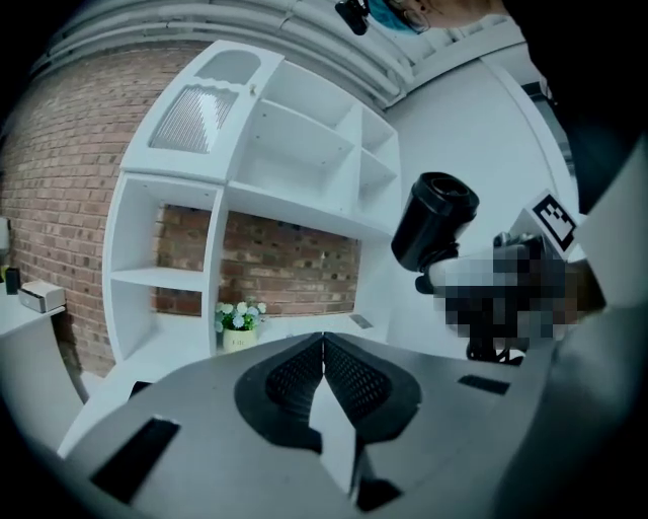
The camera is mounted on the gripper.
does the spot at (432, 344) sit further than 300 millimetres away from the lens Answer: yes
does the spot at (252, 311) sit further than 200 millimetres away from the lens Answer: yes
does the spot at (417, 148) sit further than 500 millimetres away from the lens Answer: yes
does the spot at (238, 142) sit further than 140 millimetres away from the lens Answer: yes
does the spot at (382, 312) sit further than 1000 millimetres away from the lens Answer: no
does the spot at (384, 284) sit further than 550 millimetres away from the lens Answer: yes
